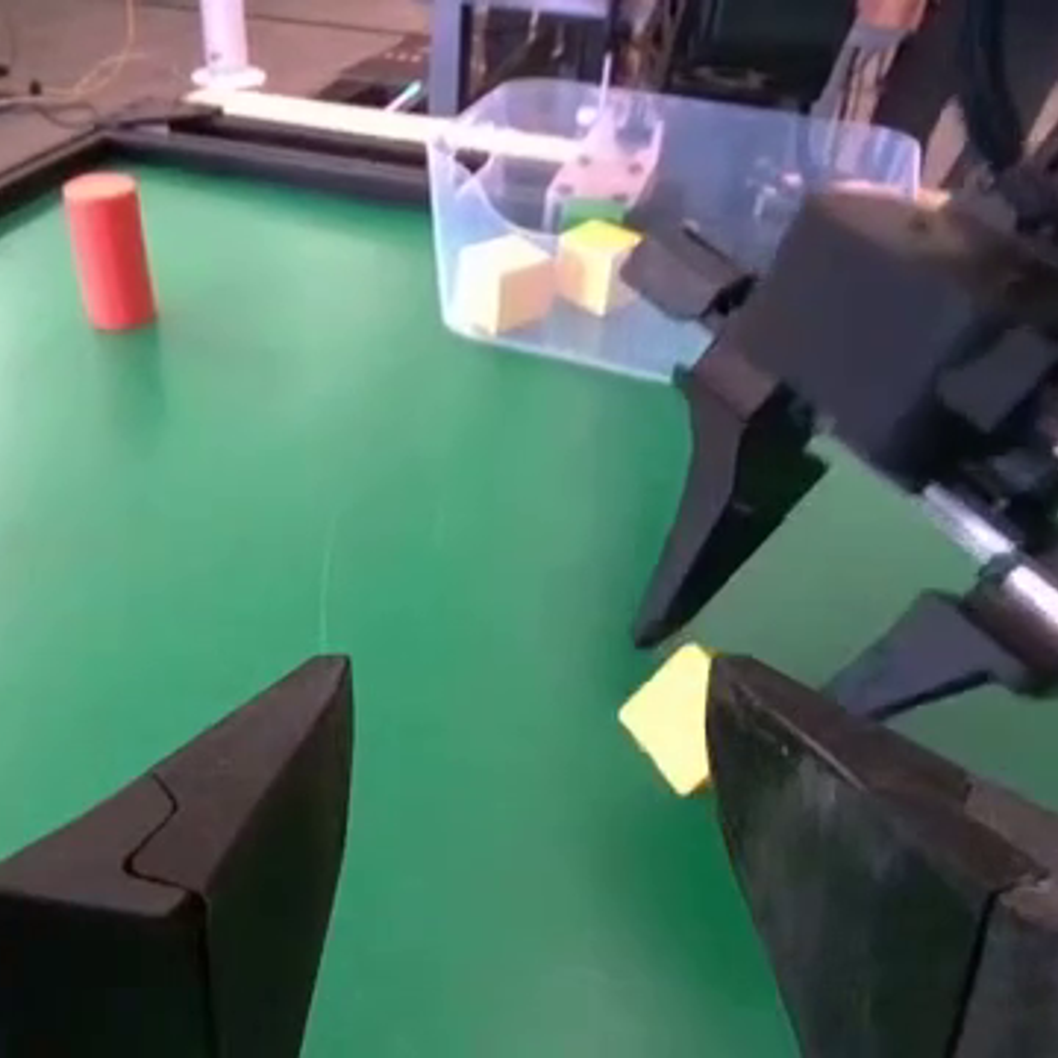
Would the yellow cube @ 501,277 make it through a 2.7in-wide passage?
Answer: Yes.
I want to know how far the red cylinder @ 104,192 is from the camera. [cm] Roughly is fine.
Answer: 40cm.
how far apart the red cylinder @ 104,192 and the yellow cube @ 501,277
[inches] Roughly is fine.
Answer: 7in.
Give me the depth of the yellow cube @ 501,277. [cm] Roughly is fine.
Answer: 40cm.
